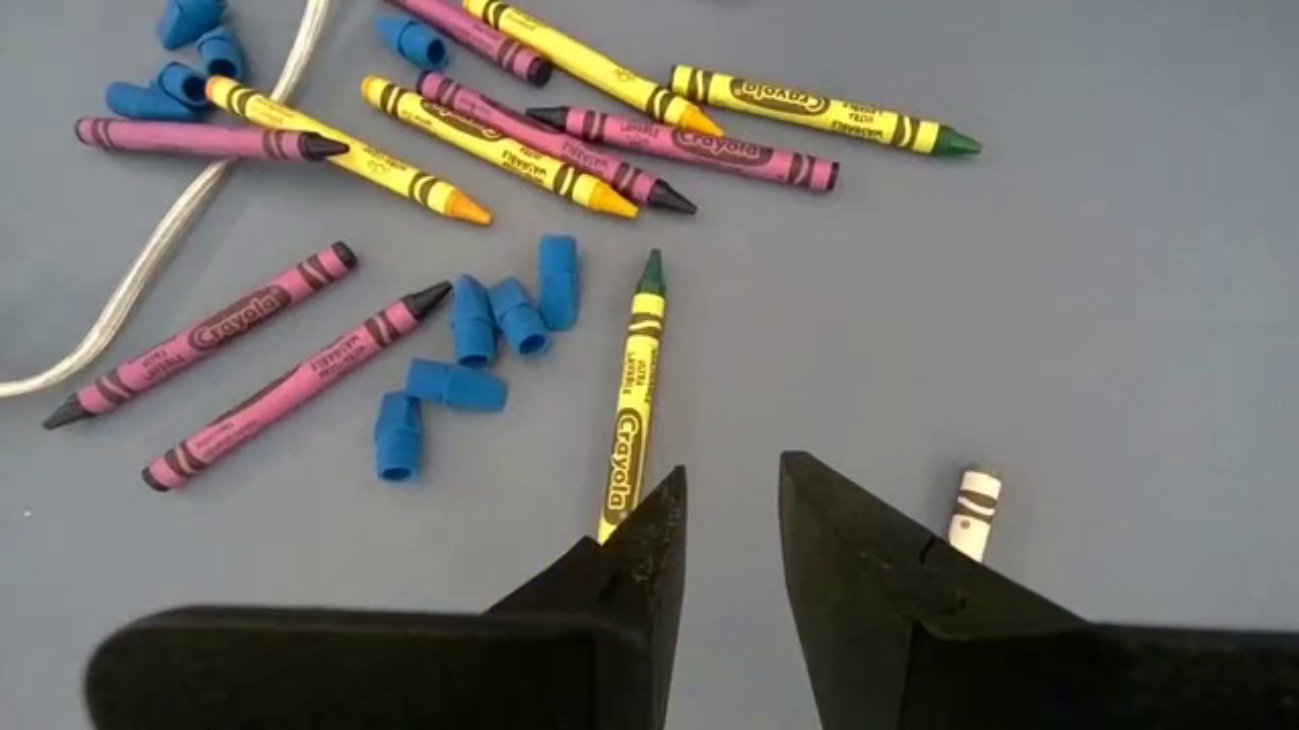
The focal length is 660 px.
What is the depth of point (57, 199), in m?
0.20
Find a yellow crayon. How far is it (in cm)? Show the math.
Position in the image: (240, 100)
Opposite edges: (208, 85), (490, 220)
Apparent size = √((490 - 208)² + (220 - 85)²) = 313 px
Actual size ≈ 9.2 cm
Distance from the camera = focal length · actual size / apparent size = 660 · 9.2 / 313 = 19.4 cm
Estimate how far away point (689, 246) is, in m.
0.18
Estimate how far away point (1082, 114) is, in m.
0.19
